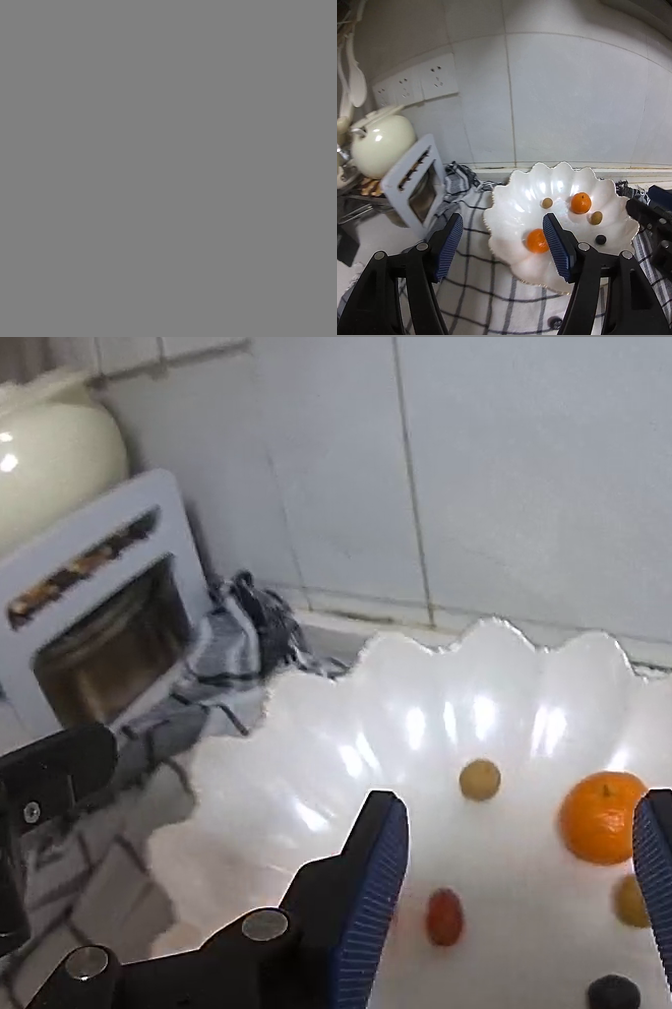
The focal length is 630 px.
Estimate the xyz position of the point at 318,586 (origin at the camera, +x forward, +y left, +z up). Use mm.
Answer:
(454, 13, 62)

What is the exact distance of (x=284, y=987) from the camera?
0.077m

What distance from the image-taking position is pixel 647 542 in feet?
0.959

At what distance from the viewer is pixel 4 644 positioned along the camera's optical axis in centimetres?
34.8

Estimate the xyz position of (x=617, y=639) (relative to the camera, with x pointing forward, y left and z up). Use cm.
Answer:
(33.7, -16.2, 1.9)

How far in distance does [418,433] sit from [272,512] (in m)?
0.140

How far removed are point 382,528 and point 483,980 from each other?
270 millimetres

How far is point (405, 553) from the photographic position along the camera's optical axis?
1.283 feet

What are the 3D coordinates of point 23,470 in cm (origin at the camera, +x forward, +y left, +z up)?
(36.7, 21.8, 12.5)

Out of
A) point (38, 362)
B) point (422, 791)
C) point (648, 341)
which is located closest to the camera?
point (648, 341)

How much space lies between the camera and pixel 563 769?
12.69 inches

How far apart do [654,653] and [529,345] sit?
0.188 metres

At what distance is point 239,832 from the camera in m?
0.309

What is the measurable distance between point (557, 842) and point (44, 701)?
0.318 meters

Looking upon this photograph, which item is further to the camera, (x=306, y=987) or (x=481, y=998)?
(x=481, y=998)

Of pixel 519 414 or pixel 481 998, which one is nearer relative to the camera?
pixel 481 998

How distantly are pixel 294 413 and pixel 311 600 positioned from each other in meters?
0.143

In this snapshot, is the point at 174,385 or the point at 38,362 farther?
the point at 38,362

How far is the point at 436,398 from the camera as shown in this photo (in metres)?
0.315

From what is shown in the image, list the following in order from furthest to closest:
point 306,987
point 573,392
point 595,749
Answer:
1. point 595,749
2. point 573,392
3. point 306,987

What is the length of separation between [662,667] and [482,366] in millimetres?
200

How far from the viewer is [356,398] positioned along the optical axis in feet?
1.130

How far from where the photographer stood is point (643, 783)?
277 millimetres
